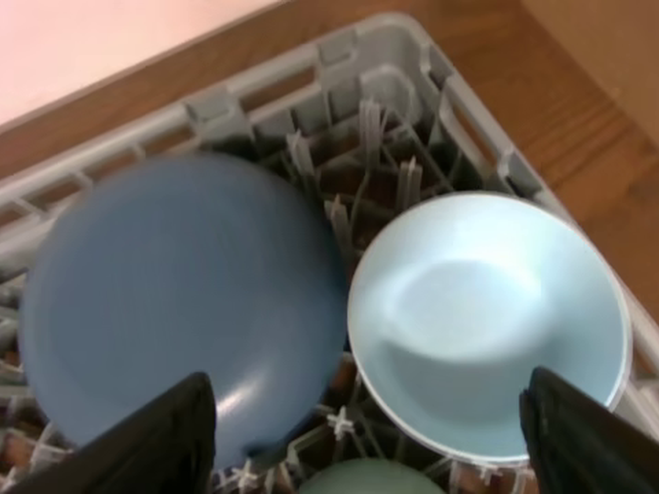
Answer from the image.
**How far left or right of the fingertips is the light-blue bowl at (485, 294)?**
right 6 cm

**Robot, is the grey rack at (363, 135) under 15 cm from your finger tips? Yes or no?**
no

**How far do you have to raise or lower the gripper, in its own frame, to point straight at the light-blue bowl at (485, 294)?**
down 5 cm

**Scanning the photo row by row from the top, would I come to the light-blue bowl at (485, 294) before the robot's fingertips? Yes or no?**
yes

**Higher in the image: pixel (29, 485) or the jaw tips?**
the jaw tips

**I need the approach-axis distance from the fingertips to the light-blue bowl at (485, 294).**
12 cm

